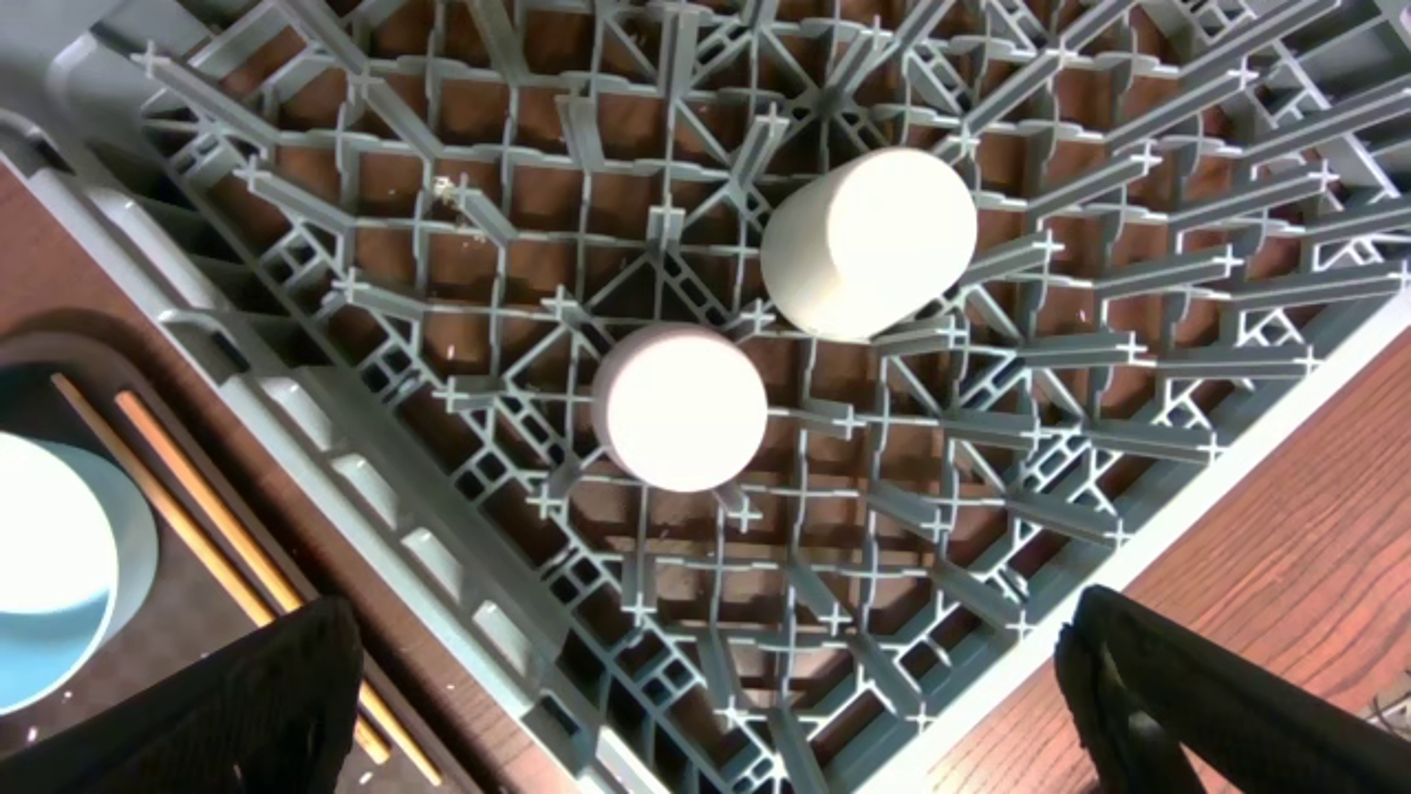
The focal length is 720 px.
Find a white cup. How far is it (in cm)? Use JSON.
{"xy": [869, 234], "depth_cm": 25.7}
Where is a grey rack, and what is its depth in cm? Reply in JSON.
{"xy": [1173, 135], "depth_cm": 35.8}
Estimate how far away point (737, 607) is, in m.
0.360
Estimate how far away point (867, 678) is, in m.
0.349
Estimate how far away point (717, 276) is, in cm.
34.9
